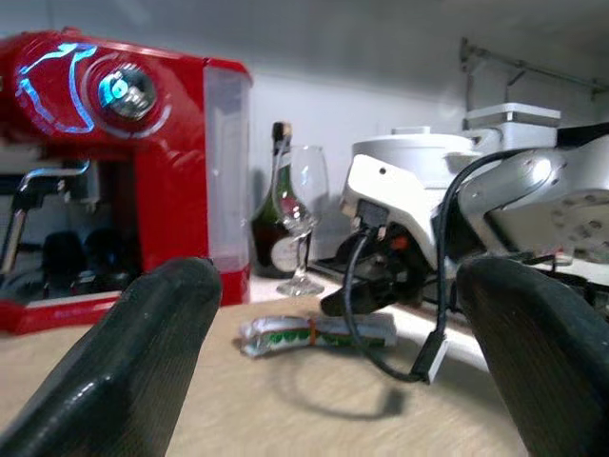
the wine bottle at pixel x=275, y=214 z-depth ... 22.7 in
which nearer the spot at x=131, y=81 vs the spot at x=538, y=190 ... The spot at x=538, y=190
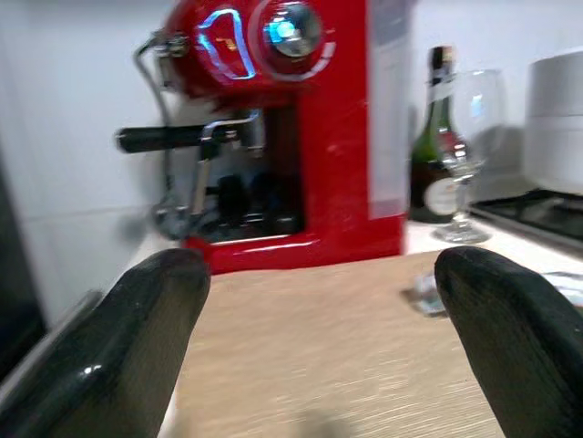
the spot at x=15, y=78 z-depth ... 19.0 in
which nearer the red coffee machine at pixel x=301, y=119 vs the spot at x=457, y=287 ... The spot at x=457, y=287
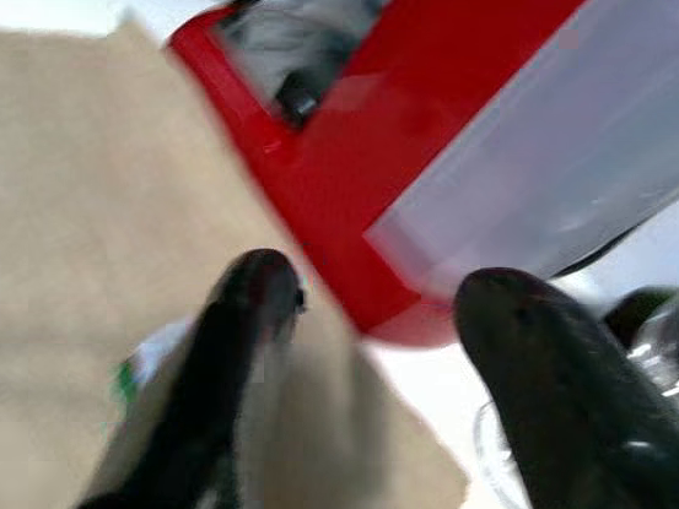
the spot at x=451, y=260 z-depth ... 8.9 in
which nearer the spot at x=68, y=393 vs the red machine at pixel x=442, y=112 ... The spot at x=68, y=393
